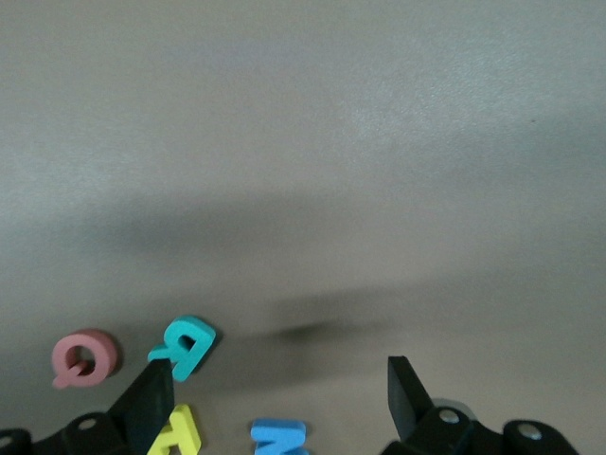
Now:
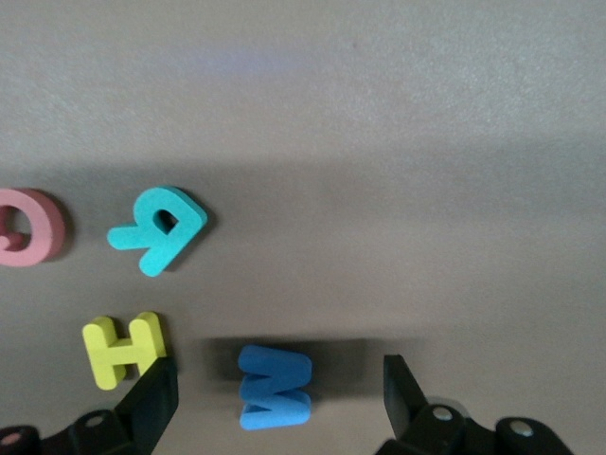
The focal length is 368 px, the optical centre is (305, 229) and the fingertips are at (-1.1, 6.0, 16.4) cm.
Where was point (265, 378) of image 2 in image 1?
[272, 443]
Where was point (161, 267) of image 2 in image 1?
[188, 374]
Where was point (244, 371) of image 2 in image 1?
[256, 440]
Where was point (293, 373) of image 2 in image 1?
[291, 436]
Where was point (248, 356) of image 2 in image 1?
[257, 427]
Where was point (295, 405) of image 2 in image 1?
out of view
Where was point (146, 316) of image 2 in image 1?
[180, 408]
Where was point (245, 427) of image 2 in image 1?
out of view
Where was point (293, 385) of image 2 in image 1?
[292, 445]
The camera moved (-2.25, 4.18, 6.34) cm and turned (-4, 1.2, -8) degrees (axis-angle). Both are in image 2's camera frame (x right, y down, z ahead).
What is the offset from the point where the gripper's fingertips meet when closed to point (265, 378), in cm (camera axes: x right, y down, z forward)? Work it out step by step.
In image 1: (272, 443)
Lens distortion: small
Corrected for the turn = (272, 443) rotated by (4, -1.2, 8) degrees = (239, 404)
Shift in x = 239 - 265 = -26 px
Pixels from centre = 239 - 305 = -66 px
Depth = (focal length * move right - pixels from centre * move ahead) / shift = (368 * (-2.25) - (-66) * 6.34) / (-26) = (-828 - (-418.44)) / (-26) = -409.56 / (-26) = 15.8 cm
Right of the camera = (x - centre x) * depth / focal length = (265 - 305) * 15.8 / 368 = -1.7 cm
Down from the camera = (y - centre y) * depth / focal length = (378 - 229) * 15.8 / 368 = 6.4 cm
From the fingertips = (right, down, depth) - fingertips = (-1.7, 6.4, 15.8) - (-1.1, 6.0, 16.4) = (-0.6, 0.4, -0.6) cm
Is that point where the fingertips would close? yes
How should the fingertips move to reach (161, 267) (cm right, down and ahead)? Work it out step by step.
In image 1: (188, 374)
Lens distortion: small
Corrected for the turn = (188, 374) rotated by (4, -1.2, 8) degrees = (165, 328)
Shift in y = 328 - 267 = 61 px
Pixels from centre = 328 - 229 = 99 px
Depth = (focal length * move down - pixels from centre * move ahead) / shift = (368 * 4.18 - 99 * 6.34) / 61 = (1538.24 - 627.66) / 61 = 910.58 / 61 = 14.9 cm
Right of the camera = (x - centre x) * depth / focal length = (161 - 305) * 14.9 / 368 = -5.8 cm
Down from the camera = (y - centre y) * depth / focal length = (267 - 229) * 14.9 / 368 = 1.5 cm
From the fingertips = (right, down, depth) - fingertips = (-5.8, 1.5, 14.9) - (-1.1, 6.0, 16.4) = (-4.7, -4.5, -1.5) cm
Is that point where the fingertips would close? no
